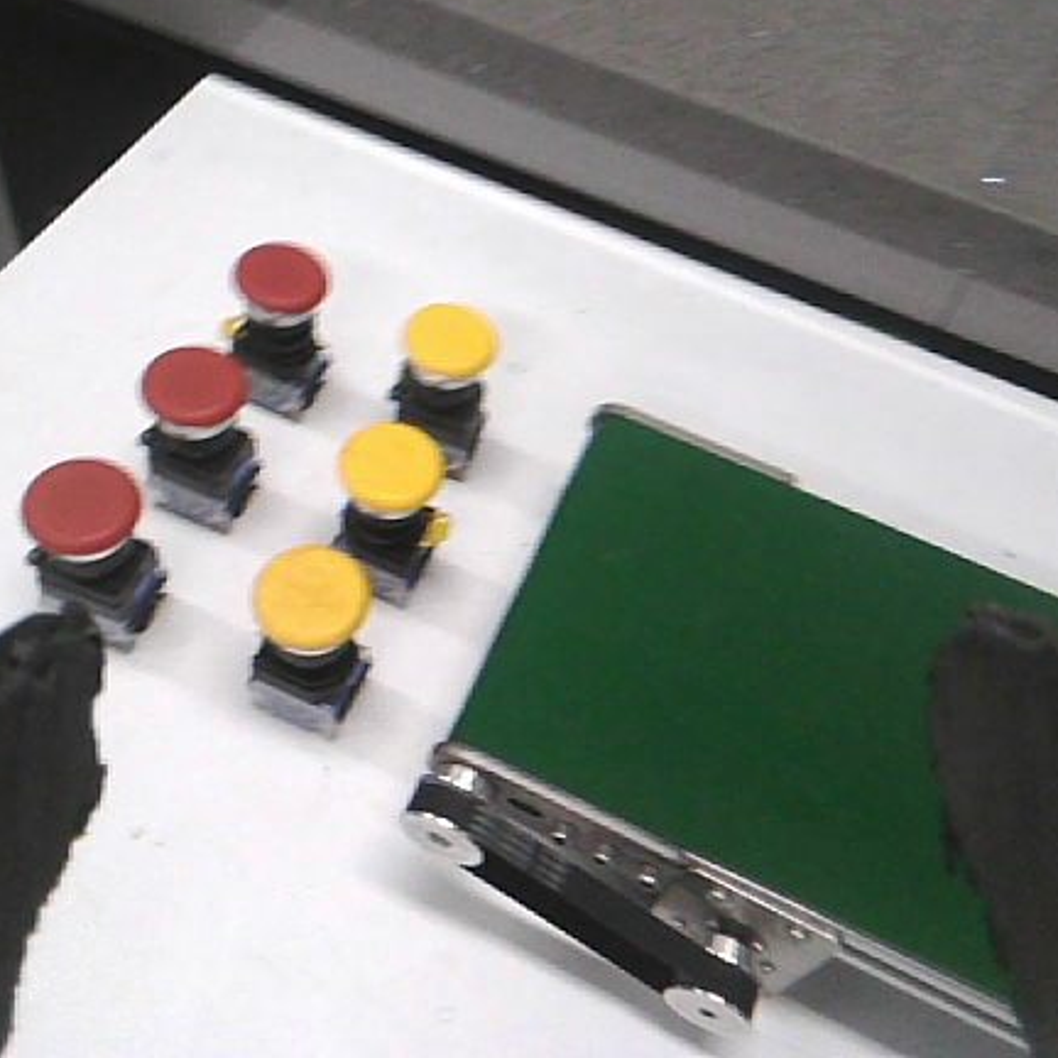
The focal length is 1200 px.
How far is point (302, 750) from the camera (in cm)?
44.0
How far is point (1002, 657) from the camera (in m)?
0.103
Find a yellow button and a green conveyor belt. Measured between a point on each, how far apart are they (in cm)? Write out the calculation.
Yellow button: at (312, 591), depth ≈ 39.6 cm
Green conveyor belt: at (709, 664), depth ≈ 40.9 cm
Offset in the image plane ≈ 13.5 cm
Depth offset = 40.9 − 39.6 = 1.3 cm
Total distance = √(offset in the image plane² + depth offset²) = √(13.5² + 1.3²) = 13.6 cm
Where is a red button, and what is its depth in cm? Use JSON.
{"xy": [82, 500], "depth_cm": 40.1}
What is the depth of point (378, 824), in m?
0.428
